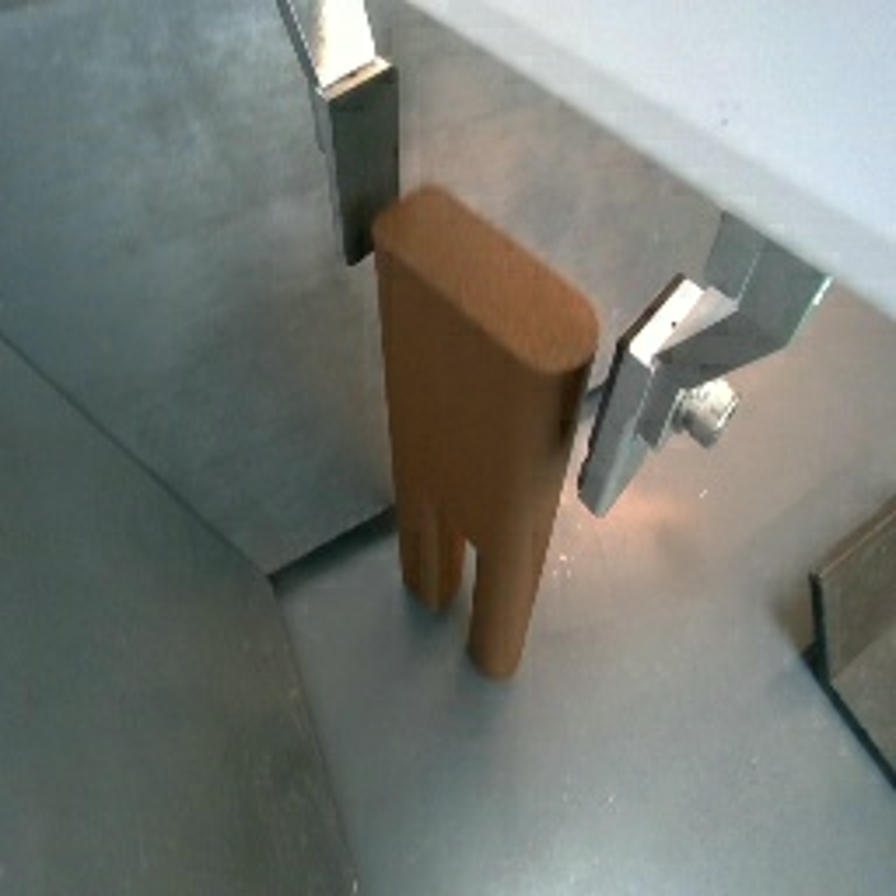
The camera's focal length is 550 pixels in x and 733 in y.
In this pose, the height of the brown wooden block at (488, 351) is 15.1 cm.
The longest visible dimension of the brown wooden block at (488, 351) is 14.8 cm.
